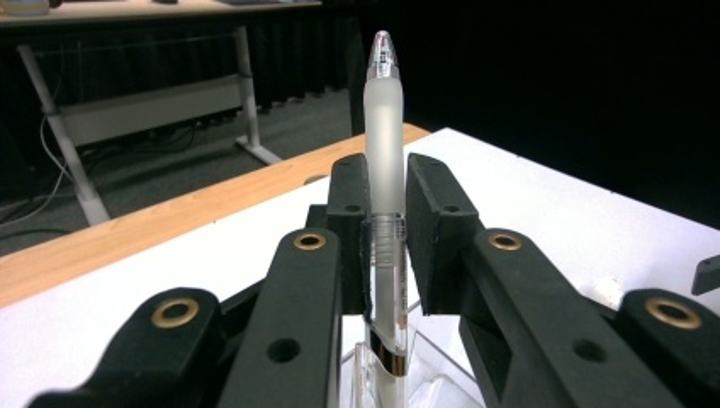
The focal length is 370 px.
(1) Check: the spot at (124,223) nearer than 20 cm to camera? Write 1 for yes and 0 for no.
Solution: 0
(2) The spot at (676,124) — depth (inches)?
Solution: approx. 21.6 in
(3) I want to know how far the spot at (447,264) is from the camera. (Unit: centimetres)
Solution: approx. 8.2 cm
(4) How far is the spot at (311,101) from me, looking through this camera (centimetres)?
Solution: approx. 261.9 cm
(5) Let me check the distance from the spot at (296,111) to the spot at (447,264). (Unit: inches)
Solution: approx. 96.8 in
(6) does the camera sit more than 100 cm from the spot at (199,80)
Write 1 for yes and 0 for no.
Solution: 1
